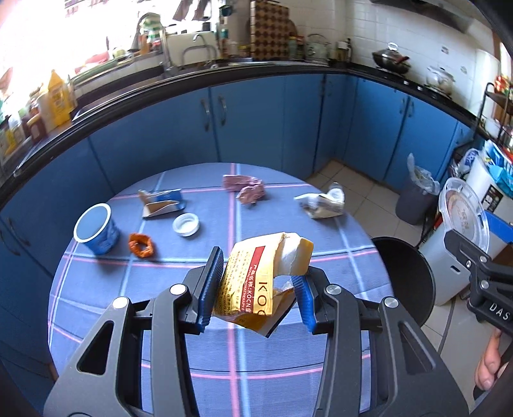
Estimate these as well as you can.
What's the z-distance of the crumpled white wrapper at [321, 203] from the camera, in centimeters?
about 28.2 centimeters
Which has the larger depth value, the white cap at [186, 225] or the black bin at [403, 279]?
the black bin
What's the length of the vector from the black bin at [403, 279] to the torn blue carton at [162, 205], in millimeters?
about 555 millimeters
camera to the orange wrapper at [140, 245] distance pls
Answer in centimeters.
about 27.4 centimeters
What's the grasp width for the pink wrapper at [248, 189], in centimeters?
about 7.2 centimeters
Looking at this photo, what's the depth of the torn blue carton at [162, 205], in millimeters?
about 316 millimeters
